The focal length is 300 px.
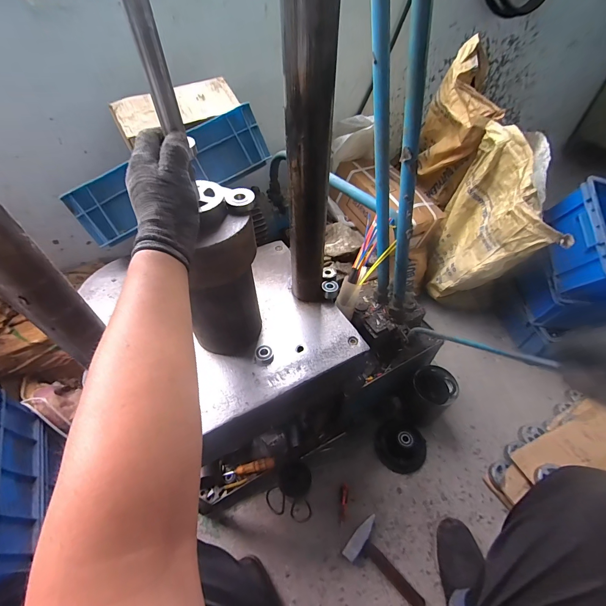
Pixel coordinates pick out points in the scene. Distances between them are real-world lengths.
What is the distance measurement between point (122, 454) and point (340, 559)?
774mm

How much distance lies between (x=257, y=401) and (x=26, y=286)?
1.135 feet

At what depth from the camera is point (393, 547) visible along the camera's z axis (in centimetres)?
72.5

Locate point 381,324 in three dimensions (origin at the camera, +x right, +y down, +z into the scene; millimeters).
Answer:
(188, 53, 724)

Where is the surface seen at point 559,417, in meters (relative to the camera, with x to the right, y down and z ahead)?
(0.757, 0.339, 0.889)

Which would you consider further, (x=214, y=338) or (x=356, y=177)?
(x=356, y=177)

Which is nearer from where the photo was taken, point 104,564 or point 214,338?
point 104,564

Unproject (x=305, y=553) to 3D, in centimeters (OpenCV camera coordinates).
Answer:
(0.5, 61.7, 71.2)

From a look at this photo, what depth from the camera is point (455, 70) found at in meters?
0.907

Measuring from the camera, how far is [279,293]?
671mm

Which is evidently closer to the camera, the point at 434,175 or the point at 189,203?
the point at 189,203

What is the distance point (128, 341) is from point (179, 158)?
19.5 centimetres

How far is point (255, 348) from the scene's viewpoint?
1.858 ft

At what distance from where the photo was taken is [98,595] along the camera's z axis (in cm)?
14.1

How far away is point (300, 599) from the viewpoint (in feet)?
2.173

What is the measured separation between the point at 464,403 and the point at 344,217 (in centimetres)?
76.5

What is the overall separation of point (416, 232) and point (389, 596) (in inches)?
41.02

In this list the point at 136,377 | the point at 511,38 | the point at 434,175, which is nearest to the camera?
the point at 136,377

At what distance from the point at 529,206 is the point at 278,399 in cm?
83.0

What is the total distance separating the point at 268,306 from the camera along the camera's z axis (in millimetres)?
650

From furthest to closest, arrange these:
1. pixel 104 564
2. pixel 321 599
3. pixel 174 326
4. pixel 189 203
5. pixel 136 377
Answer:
pixel 321 599, pixel 189 203, pixel 174 326, pixel 136 377, pixel 104 564

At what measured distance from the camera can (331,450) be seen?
33.41 inches

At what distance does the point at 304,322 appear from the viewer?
619 mm
